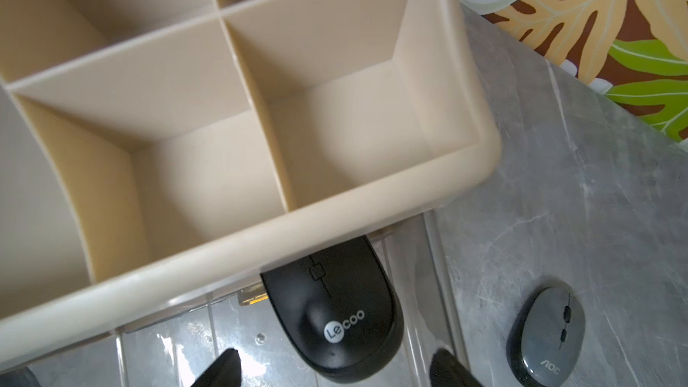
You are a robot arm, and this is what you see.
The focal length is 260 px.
**Question:** As the camera sees it, on which side, right or left, is the dark grey mouse at (546, 337) free to be touched without a sideways swipe also catching the black mouse at (338, 318)?
[1] right
[2] left
**Answer:** [1] right

**Question:** If this photo were rotated 90 degrees clockwise, would the dark grey mouse at (546, 337) end up nearer the bottom or top?
[1] top
[2] bottom
**Answer:** [2] bottom

**Question:** Suppose a depth-based mist overlay is applied to the picture. Which of the black mouse at (338, 318) or the dark grey mouse at (546, 337) would be hidden more by the mist?
[1] the dark grey mouse
[2] the black mouse
**Answer:** [1] the dark grey mouse

**Question:** Does the black mouse at (338, 318) miss out on being the less distant of it and the dark grey mouse at (546, 337) from the lens?
[1] yes
[2] no
**Answer:** [2] no

